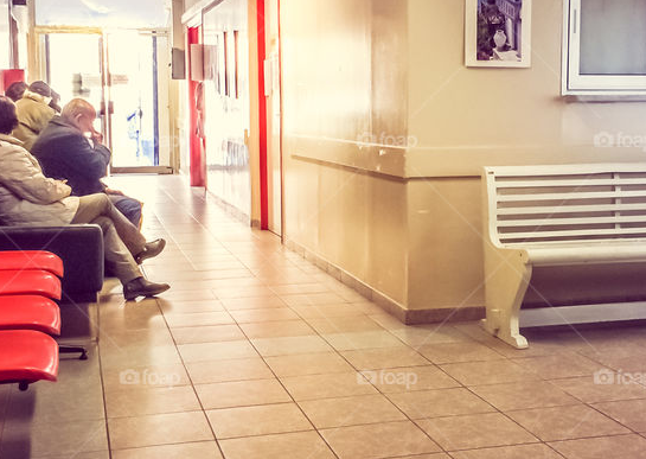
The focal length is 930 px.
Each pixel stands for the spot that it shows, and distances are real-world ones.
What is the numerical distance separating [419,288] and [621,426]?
5.73 feet

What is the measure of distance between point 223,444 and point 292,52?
178 inches

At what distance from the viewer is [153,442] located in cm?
338

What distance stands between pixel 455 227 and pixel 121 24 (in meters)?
12.2

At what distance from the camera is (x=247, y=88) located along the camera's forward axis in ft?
29.5

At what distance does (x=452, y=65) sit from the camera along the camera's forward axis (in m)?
4.93

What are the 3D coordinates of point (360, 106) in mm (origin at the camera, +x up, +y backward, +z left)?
(754, -5652, -232)

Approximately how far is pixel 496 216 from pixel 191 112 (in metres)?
9.14

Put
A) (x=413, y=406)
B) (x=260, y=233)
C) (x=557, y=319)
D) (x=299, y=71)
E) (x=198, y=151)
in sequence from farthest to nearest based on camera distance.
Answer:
(x=198, y=151) → (x=260, y=233) → (x=299, y=71) → (x=557, y=319) → (x=413, y=406)

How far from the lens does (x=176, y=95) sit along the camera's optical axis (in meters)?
15.4

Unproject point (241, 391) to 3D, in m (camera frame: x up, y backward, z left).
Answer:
(-0.68, -3.95, 0.34)

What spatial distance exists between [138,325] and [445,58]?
221 centimetres

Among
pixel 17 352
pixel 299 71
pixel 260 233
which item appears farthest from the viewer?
pixel 260 233

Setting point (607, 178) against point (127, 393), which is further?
point (607, 178)

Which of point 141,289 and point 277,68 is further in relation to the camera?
point 277,68

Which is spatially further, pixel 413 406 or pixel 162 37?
pixel 162 37

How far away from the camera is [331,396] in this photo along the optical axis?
3857mm

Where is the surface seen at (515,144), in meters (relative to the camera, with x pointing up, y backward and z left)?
(0.47, -5.04, -1.05)

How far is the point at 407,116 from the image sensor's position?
492cm

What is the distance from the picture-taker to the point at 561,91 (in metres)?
5.04

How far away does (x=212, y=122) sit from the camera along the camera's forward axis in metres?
11.5

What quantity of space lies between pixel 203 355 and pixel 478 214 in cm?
167

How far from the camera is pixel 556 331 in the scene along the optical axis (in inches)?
193
